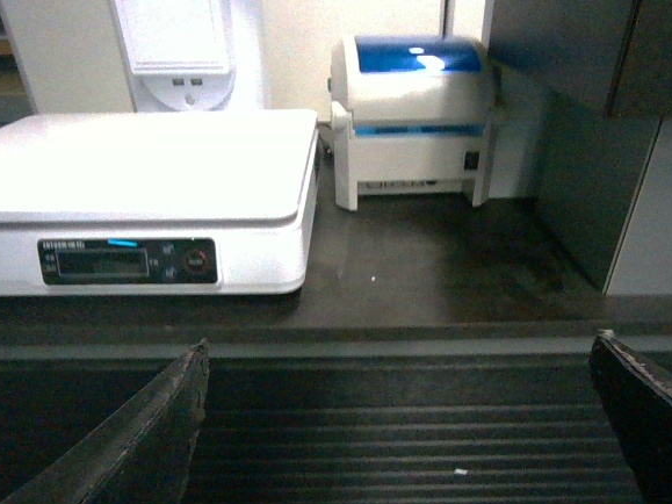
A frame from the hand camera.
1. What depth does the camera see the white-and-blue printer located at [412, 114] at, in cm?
47.5 centimeters
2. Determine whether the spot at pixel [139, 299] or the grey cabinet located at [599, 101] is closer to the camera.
the grey cabinet located at [599, 101]
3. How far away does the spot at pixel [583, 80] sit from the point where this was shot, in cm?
27.9 centimeters
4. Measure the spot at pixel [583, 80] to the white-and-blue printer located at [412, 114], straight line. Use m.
0.212 meters
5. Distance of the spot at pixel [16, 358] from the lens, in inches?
14.4 inches
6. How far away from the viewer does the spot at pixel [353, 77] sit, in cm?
46.8 centimeters
